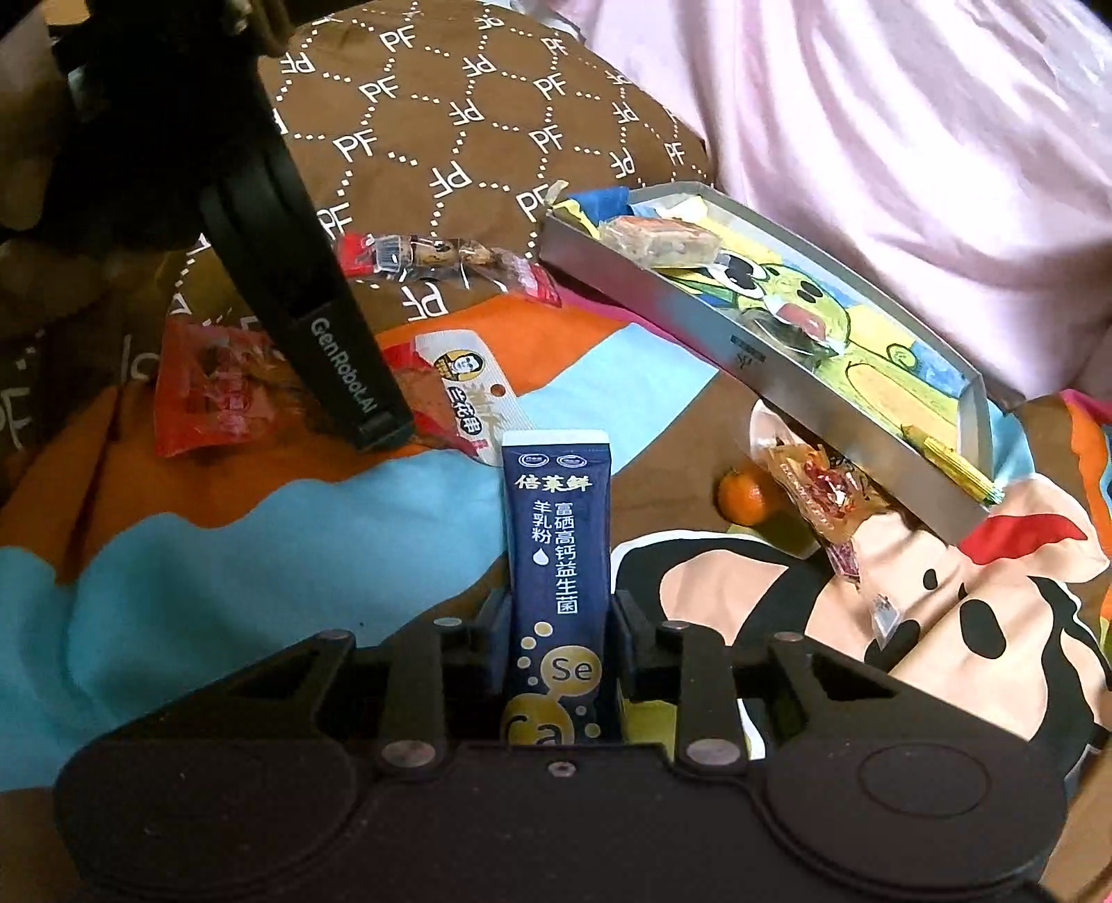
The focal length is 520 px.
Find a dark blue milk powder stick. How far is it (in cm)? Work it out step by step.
Location: (560, 549)
Endpoints: (511, 586), (609, 586)
Span in the image = 609 - 511 = 98 px
Physical span ≈ 2.7 cm
Distance = focal length × physical span / span in the image = 520 × 2.7 / 98 = 14.3 cm
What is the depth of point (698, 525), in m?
0.257
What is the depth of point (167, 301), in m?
0.181
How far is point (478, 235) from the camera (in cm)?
33.5
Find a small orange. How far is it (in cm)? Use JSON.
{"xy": [744, 497], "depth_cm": 25.8}
